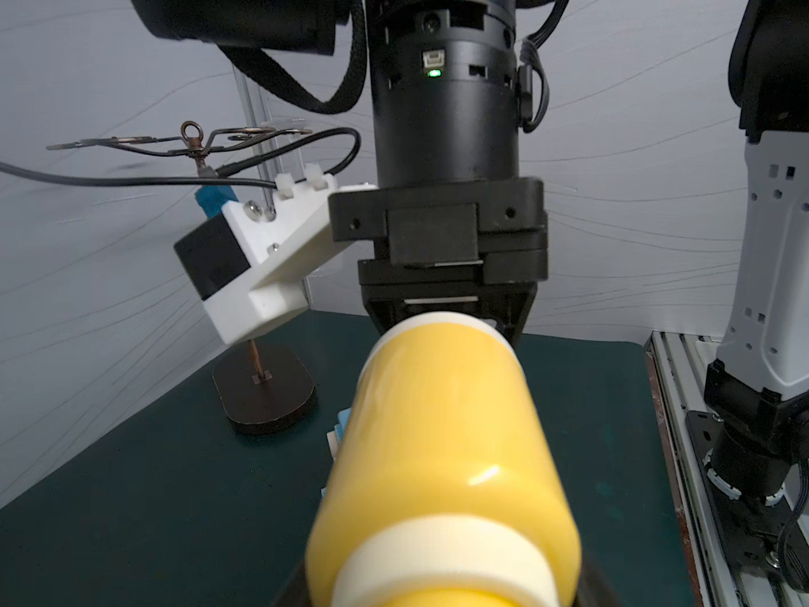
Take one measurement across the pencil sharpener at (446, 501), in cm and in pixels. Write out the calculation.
Physical span ≈ 4.2 cm
Endpoints: (322, 501), (566, 501)
Span in the image = 566 − 322 = 244 px
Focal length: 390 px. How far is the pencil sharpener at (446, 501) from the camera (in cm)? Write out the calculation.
Depth = focal length × physical span ÷ span in the image = 390 × 4.2 ÷ 244 = 6.7 cm
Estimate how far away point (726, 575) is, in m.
0.338
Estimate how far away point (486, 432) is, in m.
0.071
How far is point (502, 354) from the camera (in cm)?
9.9
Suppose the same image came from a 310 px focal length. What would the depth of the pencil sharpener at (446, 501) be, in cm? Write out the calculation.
Depth = focal length × physical span ÷ span in the image = 310 × 4.2 ÷ 244 = 5.3 cm
